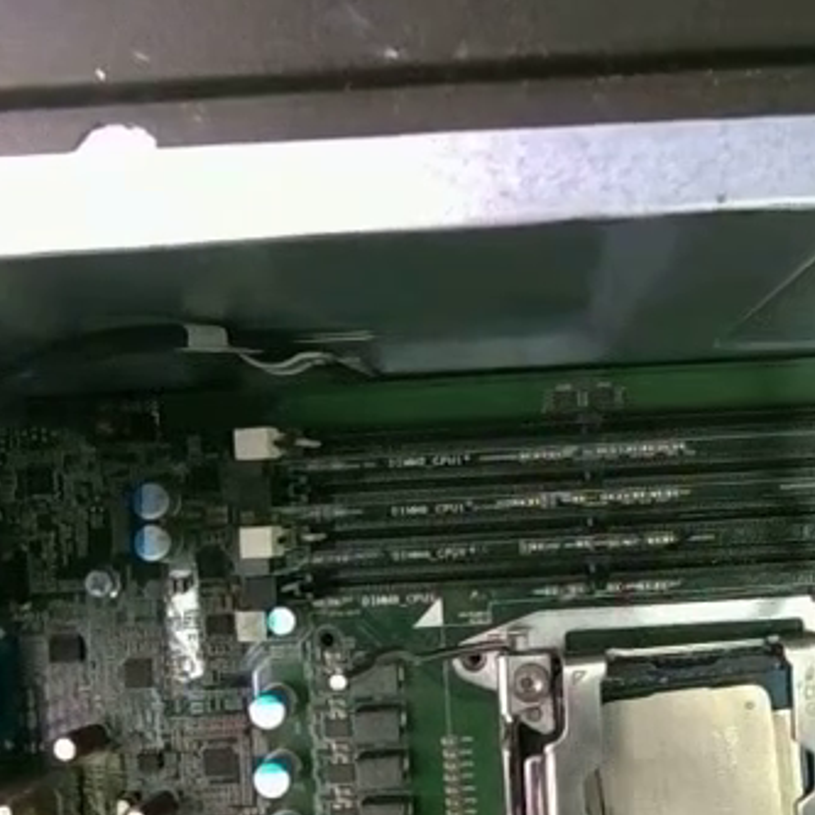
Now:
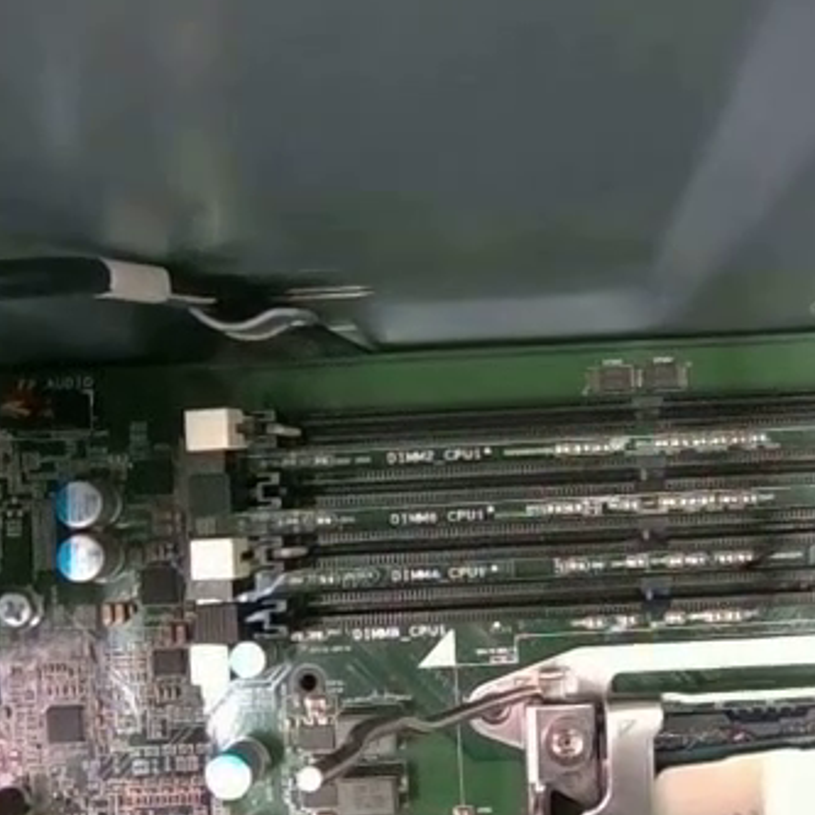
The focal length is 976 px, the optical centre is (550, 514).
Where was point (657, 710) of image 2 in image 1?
[602, 662]
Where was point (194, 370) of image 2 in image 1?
[237, 396]
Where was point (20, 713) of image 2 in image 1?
[103, 665]
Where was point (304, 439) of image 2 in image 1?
[324, 449]
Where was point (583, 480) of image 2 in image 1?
[541, 480]
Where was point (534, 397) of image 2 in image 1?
[503, 415]
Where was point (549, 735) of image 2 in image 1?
[515, 678]
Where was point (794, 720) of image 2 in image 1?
[706, 667]
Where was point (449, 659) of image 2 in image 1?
[437, 621]
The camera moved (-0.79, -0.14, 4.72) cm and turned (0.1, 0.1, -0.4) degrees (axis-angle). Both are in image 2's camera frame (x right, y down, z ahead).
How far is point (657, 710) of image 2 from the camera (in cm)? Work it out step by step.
Match in image 1: (602, 662)
Lens distortion: small
Without the rotation = (602, 662) rotated by (-0.1, -0.1, 0.4) degrees = (599, 664)
Disparity in x = 599 - 657 = -58 px
Pixels from centre = 599 - 550 = 49 px
Depth = (focal length * move right - pixels from centre * move ahead) / disparity = (976 * (-0.79) - 49 * 4.72) / (-58) = (-771.04 - 231.28) / (-58) = -1002.32 / (-58) = 17.3 cm
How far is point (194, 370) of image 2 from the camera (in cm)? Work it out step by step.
Match in image 1: (237, 396)
Lens distortion: small
Without the rotation = (237, 396) rotated by (-0.1, -0.1, 0.4) degrees = (236, 395)
Disparity in x = 236 - 194 = 42 px
Pixels from centre = 236 - 550 = -314 px
Depth = (focal length * move right - pixels from centre * move ahead) / disparity = (976 * (-0.79) - (-314) * 4.72) / 42 = (-771.04 - (-1482.08)) / 42 = 711.04 / 42 = 16.9 cm
